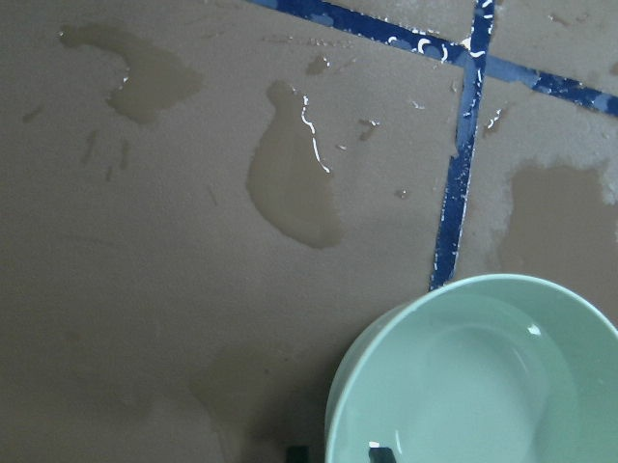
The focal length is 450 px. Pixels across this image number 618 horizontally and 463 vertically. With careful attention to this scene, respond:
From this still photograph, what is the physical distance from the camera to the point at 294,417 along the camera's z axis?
175 millimetres

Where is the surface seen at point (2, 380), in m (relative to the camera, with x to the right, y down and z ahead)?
(-0.107, 0.051, 0.155)

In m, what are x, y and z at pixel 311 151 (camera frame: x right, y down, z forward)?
(0.001, -0.034, 0.183)

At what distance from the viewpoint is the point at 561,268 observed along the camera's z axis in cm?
20.4

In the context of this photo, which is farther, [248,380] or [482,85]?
[482,85]

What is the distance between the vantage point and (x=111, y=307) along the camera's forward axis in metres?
0.164

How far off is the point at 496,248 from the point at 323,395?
99 mm

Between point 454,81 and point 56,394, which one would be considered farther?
point 454,81

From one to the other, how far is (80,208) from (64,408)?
0.234 ft

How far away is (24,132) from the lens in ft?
0.528

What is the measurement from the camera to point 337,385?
15.6cm

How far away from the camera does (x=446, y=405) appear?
18.1 centimetres

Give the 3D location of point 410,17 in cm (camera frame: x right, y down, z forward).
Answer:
(4.4, -9.5, 19.6)

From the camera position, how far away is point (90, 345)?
0.161m

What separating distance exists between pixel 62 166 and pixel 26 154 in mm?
13

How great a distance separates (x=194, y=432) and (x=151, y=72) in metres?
0.137

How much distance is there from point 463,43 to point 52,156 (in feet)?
0.576

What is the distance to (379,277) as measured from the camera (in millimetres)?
186

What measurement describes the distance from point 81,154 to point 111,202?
20 millimetres

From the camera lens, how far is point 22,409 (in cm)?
15.6

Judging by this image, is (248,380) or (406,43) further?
(406,43)
